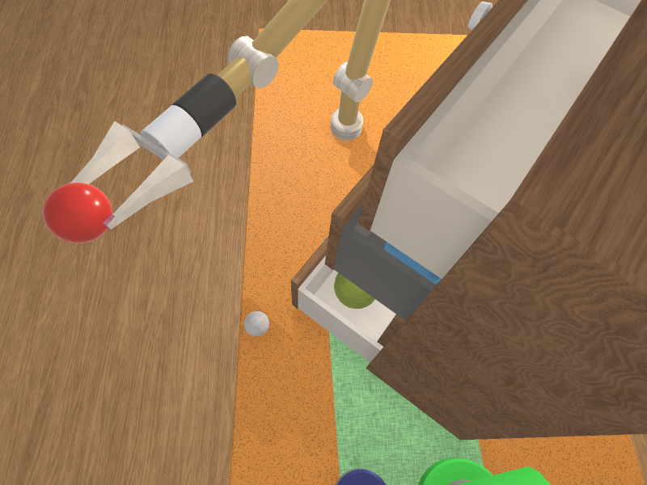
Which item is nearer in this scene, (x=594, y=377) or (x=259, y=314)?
(x=594, y=377)

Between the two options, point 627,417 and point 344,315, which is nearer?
point 627,417

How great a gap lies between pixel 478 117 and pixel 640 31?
0.152 m

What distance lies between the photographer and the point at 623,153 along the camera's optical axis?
26.0cm

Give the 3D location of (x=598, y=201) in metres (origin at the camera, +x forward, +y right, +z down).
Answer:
(0.244, 0.155, -0.023)

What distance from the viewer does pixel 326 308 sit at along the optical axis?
668 millimetres

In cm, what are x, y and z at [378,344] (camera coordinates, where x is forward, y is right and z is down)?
(64.9, 8.3, 15.3)

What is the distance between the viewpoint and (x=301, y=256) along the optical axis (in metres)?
0.824

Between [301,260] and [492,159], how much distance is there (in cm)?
46.5

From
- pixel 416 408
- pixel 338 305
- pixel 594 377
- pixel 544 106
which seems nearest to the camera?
pixel 594 377

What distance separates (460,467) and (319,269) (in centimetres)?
36.7

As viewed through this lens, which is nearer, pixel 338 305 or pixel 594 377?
pixel 594 377

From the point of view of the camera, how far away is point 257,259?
817mm

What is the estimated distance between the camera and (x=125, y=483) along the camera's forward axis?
1235mm

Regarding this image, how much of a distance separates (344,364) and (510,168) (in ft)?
1.488

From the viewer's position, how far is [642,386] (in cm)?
28.4

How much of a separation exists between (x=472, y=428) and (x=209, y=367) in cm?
97.4

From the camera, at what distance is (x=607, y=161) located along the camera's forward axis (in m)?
0.257

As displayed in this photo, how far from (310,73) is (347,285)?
562 millimetres

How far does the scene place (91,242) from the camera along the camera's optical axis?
1541 mm

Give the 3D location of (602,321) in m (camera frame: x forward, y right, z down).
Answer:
(0.261, 0.167, 0.047)

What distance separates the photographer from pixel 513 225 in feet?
0.811

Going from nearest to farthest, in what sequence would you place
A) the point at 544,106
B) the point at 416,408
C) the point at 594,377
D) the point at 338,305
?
the point at 594,377 → the point at 544,106 → the point at 416,408 → the point at 338,305
